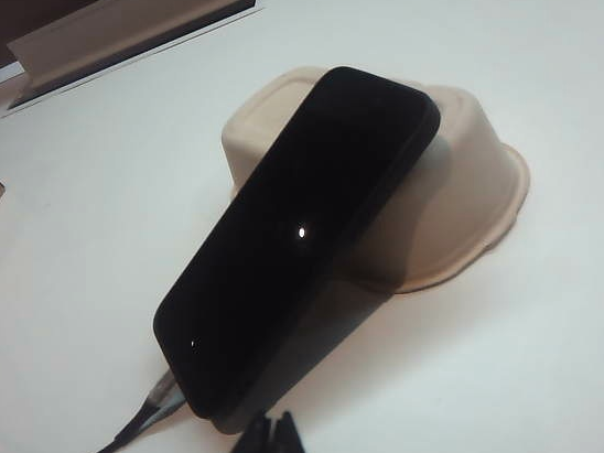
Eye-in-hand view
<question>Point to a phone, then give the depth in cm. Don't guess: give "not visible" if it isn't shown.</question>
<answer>(294, 251), 21.0 cm</answer>
